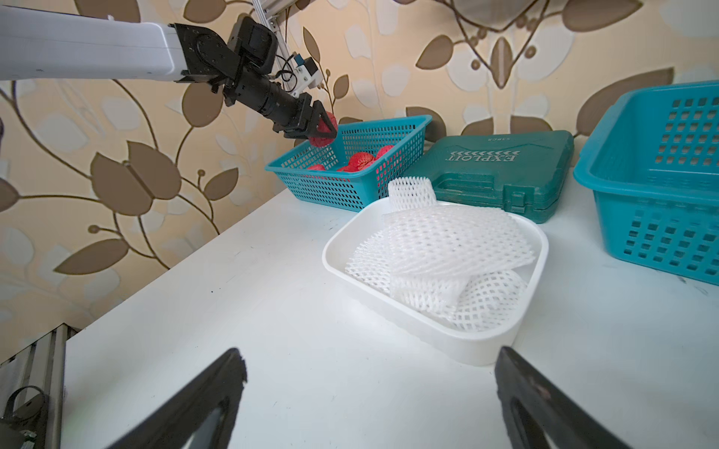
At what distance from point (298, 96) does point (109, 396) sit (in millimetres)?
538

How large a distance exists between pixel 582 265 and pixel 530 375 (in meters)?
0.280

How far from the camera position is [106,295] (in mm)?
580

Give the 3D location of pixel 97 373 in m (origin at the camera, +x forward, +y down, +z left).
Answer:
(0.395, 0.224, 0.421)

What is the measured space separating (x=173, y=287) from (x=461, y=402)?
56.8 centimetres

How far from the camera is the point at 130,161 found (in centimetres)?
56.8

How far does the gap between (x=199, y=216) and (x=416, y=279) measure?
0.666m

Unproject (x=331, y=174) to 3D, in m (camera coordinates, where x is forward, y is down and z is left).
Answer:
(0.453, -0.076, 0.060)

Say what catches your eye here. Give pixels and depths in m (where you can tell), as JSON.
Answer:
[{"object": "white tub", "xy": [428, 338]}, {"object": "green tool case", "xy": [501, 171], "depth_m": 0.384}]

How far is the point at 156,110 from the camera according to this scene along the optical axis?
58.6cm

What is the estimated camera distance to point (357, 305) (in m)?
0.337

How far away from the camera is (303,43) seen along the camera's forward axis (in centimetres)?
70.1

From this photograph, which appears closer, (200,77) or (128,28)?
(128,28)

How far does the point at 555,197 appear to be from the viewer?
33.8 centimetres

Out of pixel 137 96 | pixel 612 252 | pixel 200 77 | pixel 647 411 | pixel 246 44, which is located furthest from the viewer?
pixel 137 96

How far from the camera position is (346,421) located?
0.233 meters

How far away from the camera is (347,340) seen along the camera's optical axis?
30.0 centimetres
